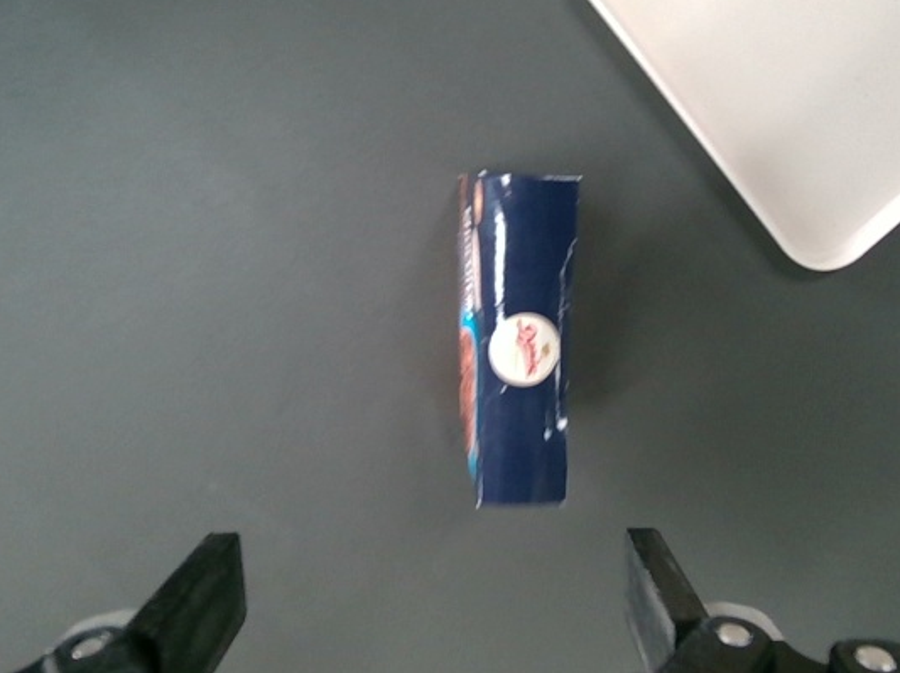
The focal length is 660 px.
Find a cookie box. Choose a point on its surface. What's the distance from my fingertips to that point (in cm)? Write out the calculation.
Where the fingertips would meet: pixel (427, 530), depth ≈ 16.3 cm
Cookie box: pixel (519, 338), depth ≈ 27.9 cm
Forward = object depth − fingertip depth = 27.9 − 16.3 = 11.6 cm
Right of the fingertips ≈ 3.1 cm
Down from the fingertips ≈ -4.5 cm
Distance = √(forward² + right² + down²) = √(11.6² + 3.1² + (-4.5)²) = 12.8 cm
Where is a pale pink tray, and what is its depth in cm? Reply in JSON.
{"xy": [809, 43], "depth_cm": 37.3}
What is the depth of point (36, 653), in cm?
41.3
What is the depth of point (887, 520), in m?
0.442
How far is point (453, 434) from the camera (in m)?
0.403
